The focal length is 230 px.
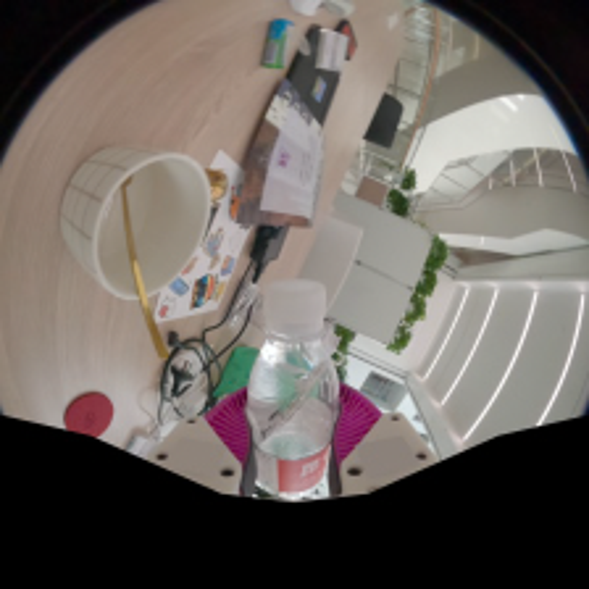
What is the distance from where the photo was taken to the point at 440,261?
2494mm

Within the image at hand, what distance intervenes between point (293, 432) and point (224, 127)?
10.50 inches

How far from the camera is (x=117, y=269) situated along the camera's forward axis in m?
0.106

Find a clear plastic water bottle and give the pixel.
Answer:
(293, 390)

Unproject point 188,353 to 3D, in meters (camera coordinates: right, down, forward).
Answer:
(-0.171, 0.096, 0.327)

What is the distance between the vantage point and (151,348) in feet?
0.785

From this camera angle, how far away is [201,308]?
12.45 inches

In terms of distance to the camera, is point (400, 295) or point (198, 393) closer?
point (198, 393)

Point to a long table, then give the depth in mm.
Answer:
(222, 114), 169 mm

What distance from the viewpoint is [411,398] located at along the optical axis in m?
5.170

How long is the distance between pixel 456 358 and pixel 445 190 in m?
4.057

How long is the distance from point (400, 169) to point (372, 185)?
609 millimetres

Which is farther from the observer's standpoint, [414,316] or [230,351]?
[414,316]

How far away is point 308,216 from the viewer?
0.411 meters

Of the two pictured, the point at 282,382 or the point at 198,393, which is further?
the point at 198,393

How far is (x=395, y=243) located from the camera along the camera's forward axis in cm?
259.0

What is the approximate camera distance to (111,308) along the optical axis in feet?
0.529

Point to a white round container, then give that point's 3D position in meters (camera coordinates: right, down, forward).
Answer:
(138, 216), at (-0.114, -0.055, 0.130)

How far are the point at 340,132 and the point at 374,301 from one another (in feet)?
7.990

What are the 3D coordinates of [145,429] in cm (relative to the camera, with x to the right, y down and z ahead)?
(-25.3, 23.1, 26.8)
